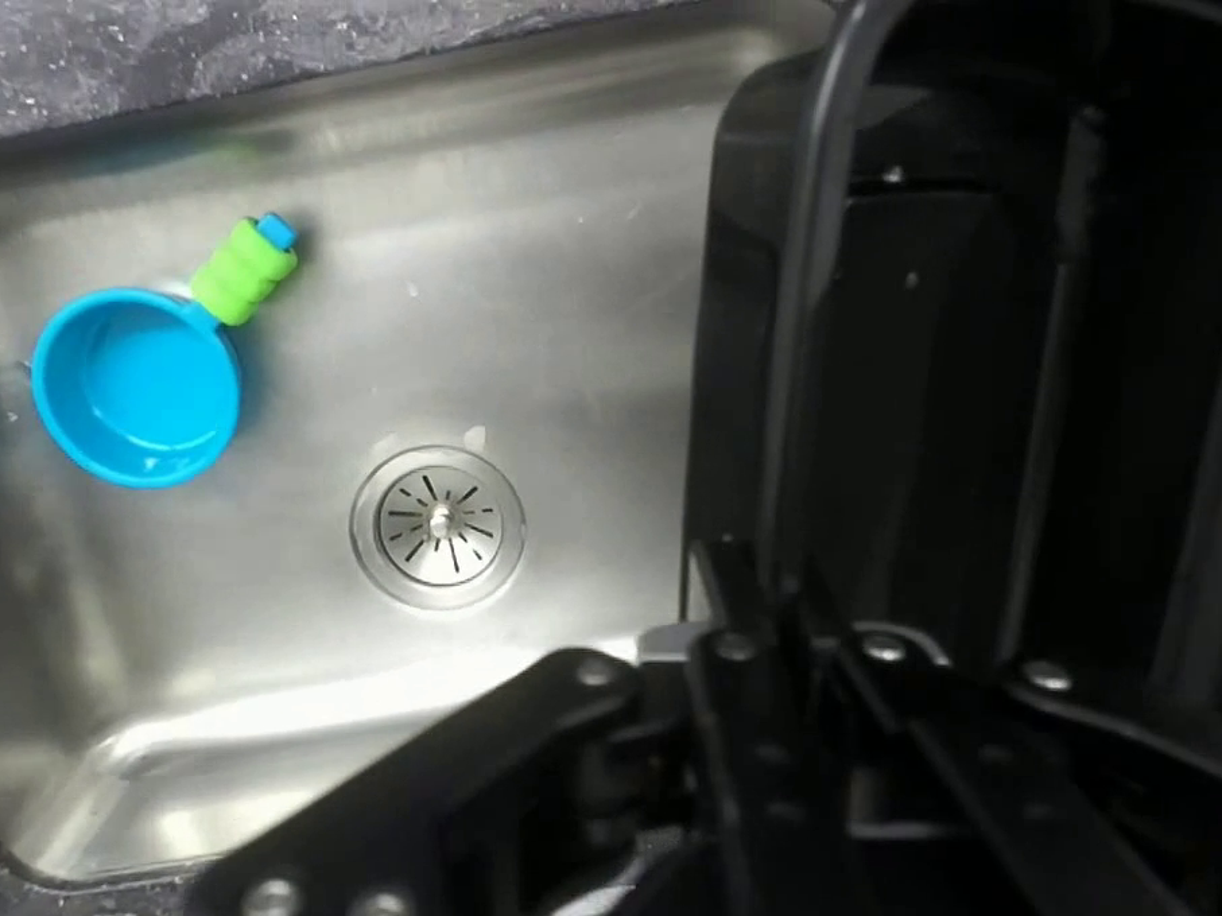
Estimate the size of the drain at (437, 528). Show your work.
Real size ≈ 11.4 cm
Edges: (352, 528), (523, 528)
Size in pixels = 523 − 352 = 171 px
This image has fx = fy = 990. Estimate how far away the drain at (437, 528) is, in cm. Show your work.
Depth = focal length × real size ÷ size in pixels = 990 × 11.4 ÷ 171 = 66.0 cm
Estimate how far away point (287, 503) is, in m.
0.653
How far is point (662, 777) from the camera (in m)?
0.124
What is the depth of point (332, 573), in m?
0.669
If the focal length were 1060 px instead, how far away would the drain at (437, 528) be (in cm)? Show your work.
Depth = focal length × real size ÷ size in pixels = 1060 × 11.4 ÷ 171 = 70.7 cm
